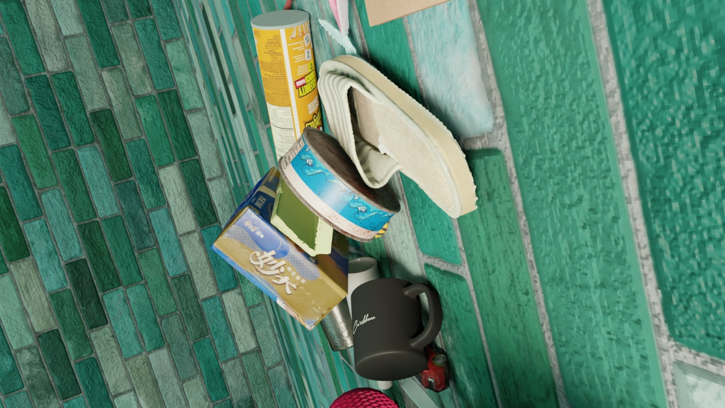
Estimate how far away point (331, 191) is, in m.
0.520
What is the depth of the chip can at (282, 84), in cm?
71.8
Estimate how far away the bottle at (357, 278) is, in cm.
73.3
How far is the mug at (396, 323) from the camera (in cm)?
56.4
